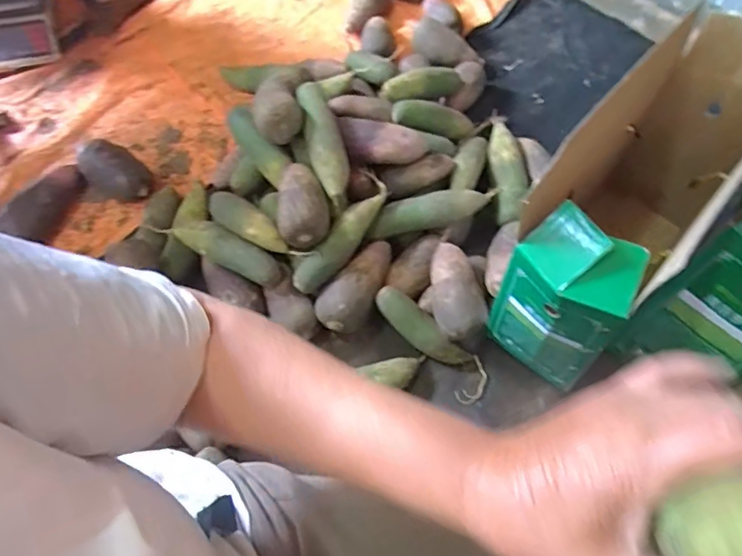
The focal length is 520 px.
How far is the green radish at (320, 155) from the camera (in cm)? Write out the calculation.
Edge pixels: (305, 82), (344, 209)
True span ≈ 21.2 cm
Span in the image = √((344 − 305)² + (209 − 82)²) = 133 px
Distance = focal length × true span ÷ span in the image = 520 × 21.2 ÷ 133 = 82.9 cm
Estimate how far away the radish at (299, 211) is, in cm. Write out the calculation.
Edge pixels: (302, 163), (302, 250)
True span ≈ 13.3 cm
Span in the image = 250 − 163 = 87 px
Distance = focal length × true span ÷ span in the image = 520 × 13.3 ÷ 87 = 79.5 cm
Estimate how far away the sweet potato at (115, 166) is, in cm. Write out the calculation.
Edge pixels: (83, 145), (146, 197)
True span ≈ 15.1 cm
Span in the image = √((146 − 83)² + (197 − 145)²) = 82 px
Distance = focal length × true span ÷ span in the image = 520 × 15.1 ÷ 82 = 95.8 cm
